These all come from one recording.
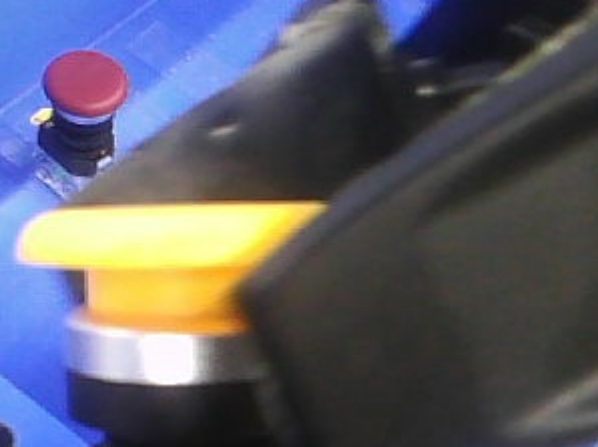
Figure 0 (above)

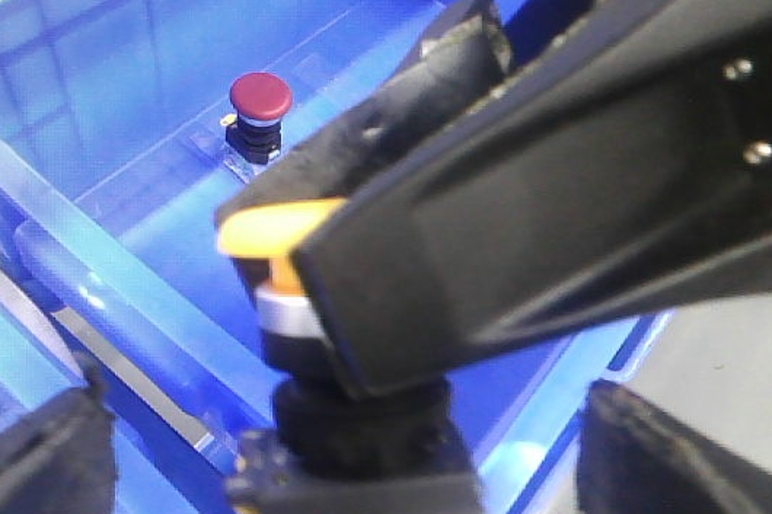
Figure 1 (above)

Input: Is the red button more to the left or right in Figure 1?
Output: left
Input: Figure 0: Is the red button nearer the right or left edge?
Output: left
